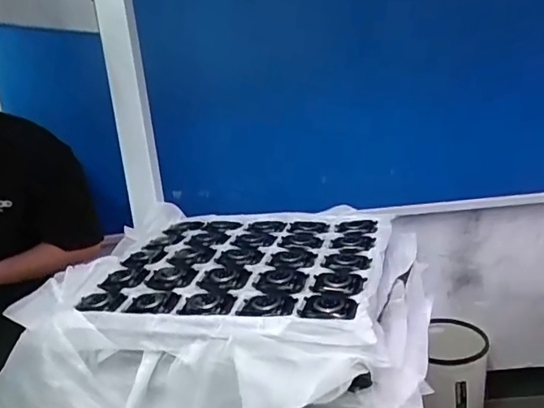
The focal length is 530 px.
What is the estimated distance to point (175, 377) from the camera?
0.440 metres

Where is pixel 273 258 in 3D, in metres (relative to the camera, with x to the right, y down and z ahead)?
(0.001, 0.055, 0.543)

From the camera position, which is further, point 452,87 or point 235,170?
point 235,170

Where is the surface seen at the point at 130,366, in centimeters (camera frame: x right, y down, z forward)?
(-12.3, 14.2, 46.4)

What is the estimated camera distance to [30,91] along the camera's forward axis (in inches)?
41.94

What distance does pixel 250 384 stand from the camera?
0.409 metres

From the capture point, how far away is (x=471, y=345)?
119.2 cm

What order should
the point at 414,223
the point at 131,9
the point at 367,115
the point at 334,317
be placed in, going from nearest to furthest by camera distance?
the point at 334,317
the point at 131,9
the point at 367,115
the point at 414,223

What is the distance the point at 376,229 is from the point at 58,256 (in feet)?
2.532

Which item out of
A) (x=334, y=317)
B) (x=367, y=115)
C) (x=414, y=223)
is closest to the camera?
(x=334, y=317)

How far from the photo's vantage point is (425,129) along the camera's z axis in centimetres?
89.0

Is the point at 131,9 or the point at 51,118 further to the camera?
the point at 51,118

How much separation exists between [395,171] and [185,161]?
1.367ft

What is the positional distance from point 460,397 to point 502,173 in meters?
0.524

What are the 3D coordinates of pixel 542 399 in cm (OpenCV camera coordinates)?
(68.4, 49.3, 134.3)

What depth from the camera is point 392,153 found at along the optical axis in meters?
0.965

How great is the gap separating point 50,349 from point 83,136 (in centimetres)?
67.8

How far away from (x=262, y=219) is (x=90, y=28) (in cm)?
35.3

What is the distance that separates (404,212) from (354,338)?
2.589ft

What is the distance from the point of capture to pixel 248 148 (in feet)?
3.172

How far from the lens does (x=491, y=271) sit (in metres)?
1.231

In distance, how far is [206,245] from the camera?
58.7 centimetres

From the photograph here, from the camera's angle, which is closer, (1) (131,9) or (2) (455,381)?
(1) (131,9)
